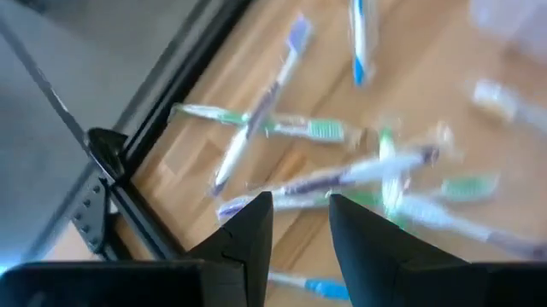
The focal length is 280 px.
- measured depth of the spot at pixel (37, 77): 211 centimetres
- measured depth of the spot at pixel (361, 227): 8 centimetres
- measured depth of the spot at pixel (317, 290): 23 centimetres
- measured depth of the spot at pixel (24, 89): 215 centimetres
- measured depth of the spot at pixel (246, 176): 29 centimetres
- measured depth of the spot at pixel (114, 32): 186 centimetres
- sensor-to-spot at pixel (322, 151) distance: 26 centimetres
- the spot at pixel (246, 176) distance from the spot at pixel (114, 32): 208 centimetres
